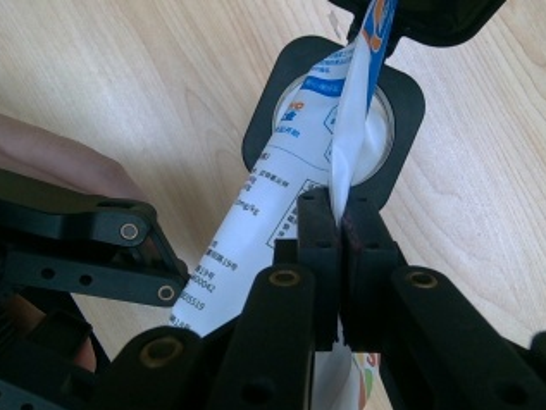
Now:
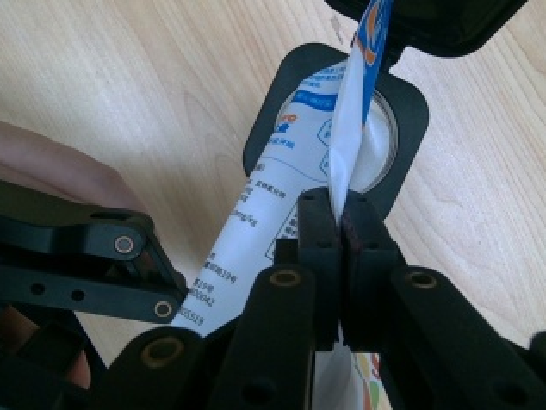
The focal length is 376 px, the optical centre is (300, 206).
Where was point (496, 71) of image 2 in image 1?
[493, 64]
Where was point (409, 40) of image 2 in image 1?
[403, 31]
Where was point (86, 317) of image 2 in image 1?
[91, 312]
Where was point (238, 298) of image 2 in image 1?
[239, 283]
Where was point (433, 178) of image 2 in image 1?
[431, 171]
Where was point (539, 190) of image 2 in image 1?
[538, 181]
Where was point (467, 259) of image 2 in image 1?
[467, 251]
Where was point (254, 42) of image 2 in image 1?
[253, 38]
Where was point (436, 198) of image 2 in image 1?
[435, 191]
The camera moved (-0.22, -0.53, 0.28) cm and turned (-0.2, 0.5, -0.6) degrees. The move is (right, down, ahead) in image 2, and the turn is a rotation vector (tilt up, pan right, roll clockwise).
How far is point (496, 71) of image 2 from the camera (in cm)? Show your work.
Same point in image 1: (493, 64)
Lens distortion: small
Without the rotation = (493, 64) rotated by (0.2, -0.5, 0.6) degrees = (491, 65)
Shift in y = 65 - 71 = -6 px, too small to triangulate
Depth ~ 25.2 cm
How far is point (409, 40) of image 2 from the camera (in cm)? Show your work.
Same point in image 1: (403, 31)
Lens distortion: small
Without the rotation = (403, 31) rotated by (0.2, -0.5, 0.6) degrees = (401, 31)
Shift in y = 31 - 40 = -9 px, too small to triangulate
Depth ~ 15.8 cm
